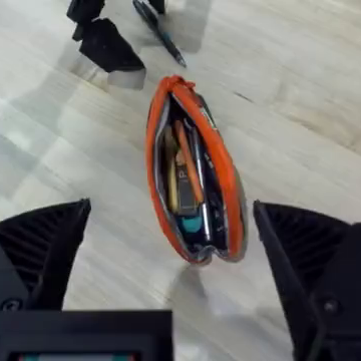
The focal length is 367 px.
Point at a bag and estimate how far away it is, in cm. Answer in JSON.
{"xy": [194, 170], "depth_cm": 43.3}
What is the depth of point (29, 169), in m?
0.52
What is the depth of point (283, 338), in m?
0.41
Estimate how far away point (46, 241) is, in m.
0.15
